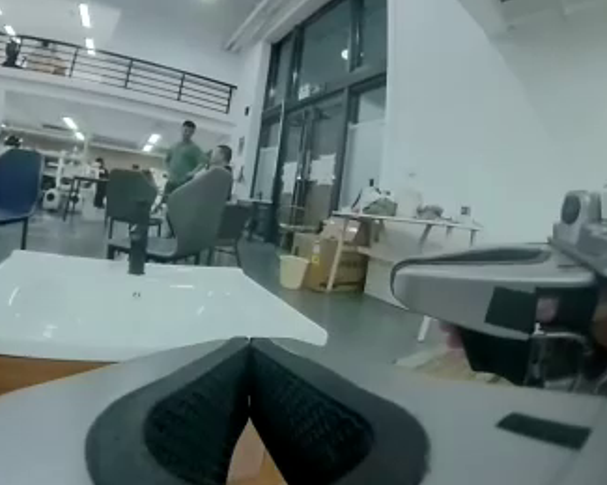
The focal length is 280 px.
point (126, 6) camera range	3.70 m
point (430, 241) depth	2.25 m
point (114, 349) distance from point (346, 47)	4.79 m
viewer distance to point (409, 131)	2.74 m
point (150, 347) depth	0.34 m
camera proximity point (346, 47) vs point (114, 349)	point (114, 349)
